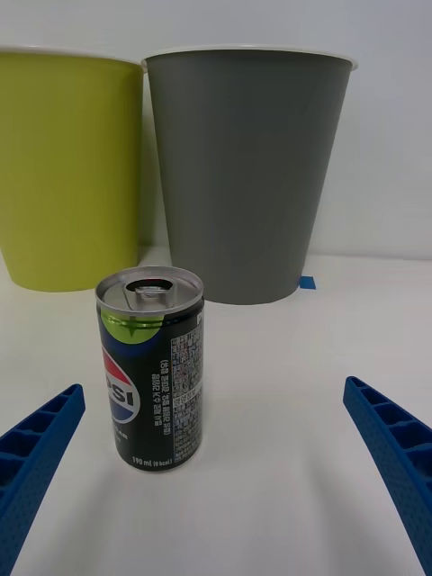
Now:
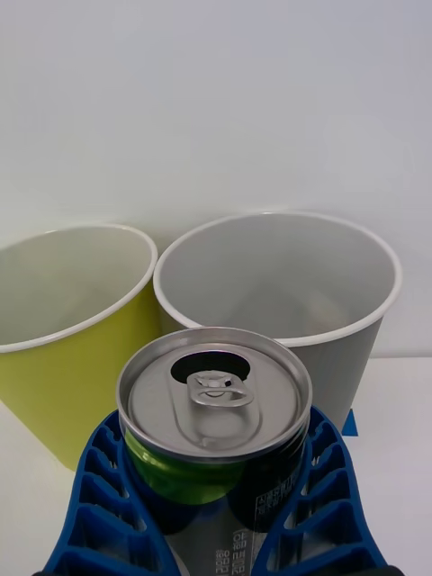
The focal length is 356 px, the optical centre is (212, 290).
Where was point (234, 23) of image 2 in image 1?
out of view
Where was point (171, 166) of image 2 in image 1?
[169, 21]
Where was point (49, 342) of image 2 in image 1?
[38, 52]
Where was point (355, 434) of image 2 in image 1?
[313, 288]
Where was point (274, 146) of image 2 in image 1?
[258, 9]
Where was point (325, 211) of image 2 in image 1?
hidden
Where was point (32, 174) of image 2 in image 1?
[45, 13]
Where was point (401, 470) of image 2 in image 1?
[354, 307]
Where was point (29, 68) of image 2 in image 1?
out of view
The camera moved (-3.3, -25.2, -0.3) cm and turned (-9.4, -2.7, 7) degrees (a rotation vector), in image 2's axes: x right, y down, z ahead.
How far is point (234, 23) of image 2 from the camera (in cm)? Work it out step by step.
Same point in image 1: out of view, so can't triangulate
Estimated depth ≈ 29.5 cm
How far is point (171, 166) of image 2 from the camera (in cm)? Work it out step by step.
Same point in image 1: (169, 21)
Lens distortion: too large to triangulate
Estimated depth ≈ 36.9 cm
